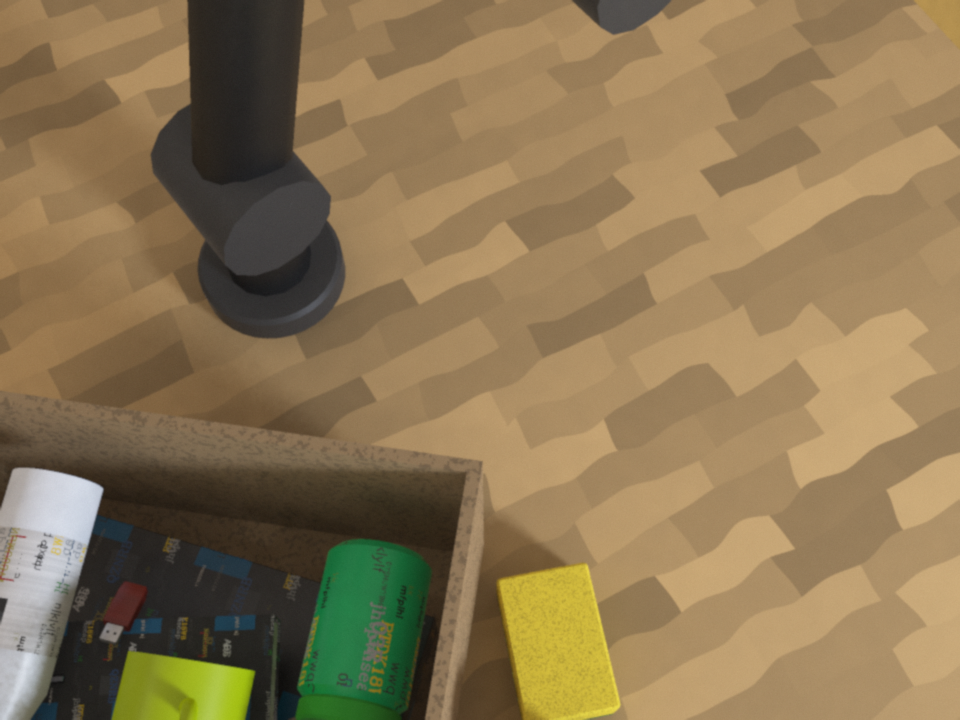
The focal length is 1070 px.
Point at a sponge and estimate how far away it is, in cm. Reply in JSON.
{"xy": [557, 645], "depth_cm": 82.4}
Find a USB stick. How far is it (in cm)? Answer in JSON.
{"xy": [123, 611], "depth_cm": 73.4}
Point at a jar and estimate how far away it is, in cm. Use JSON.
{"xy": [364, 633], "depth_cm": 68.0}
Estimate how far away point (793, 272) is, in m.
1.005
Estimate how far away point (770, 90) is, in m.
1.093
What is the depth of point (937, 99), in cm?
108.7
